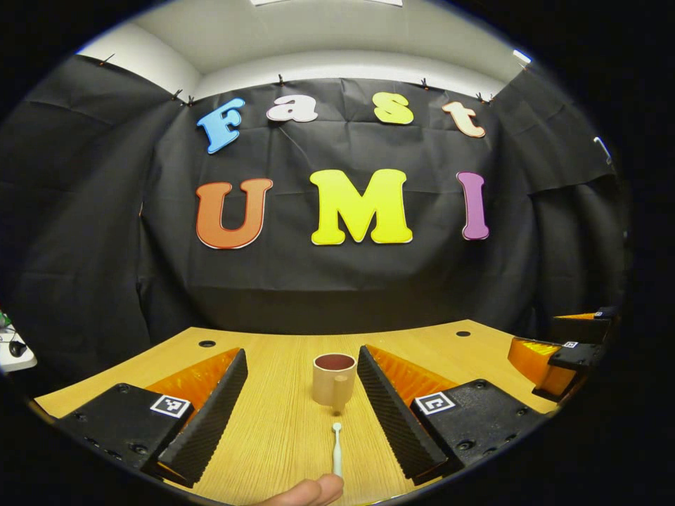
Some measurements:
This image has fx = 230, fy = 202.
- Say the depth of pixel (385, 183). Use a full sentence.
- Judging by eye, pixel (385, 183) is 74.1 cm from the camera.
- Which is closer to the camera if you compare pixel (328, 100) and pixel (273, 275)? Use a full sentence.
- Out of pixel (328, 100) and pixel (273, 275), closest to the camera is pixel (273, 275).
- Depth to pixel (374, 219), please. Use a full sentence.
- The distance from the camera to pixel (374, 219) is 72.9 cm.
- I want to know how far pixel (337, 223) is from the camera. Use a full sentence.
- The depth at pixel (337, 223) is 72.2 cm.
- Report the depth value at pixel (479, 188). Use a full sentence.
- Looking through the camera, pixel (479, 188) is about 73.4 cm away.
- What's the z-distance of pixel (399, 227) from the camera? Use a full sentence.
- The range from the camera to pixel (399, 227) is 72.0 cm.
